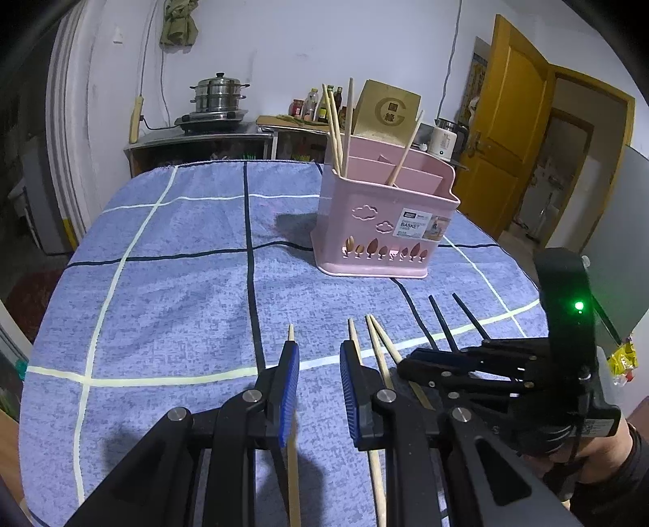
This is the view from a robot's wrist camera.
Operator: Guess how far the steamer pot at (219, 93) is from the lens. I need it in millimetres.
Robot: 863 millimetres
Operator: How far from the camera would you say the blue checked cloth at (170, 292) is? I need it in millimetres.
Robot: 210 millimetres
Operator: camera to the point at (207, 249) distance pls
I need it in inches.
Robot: 10.6 inches
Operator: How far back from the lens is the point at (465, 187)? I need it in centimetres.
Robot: 136.0 centimetres
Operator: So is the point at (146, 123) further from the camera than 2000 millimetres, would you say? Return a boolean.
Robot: false
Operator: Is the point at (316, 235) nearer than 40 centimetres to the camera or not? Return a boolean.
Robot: true
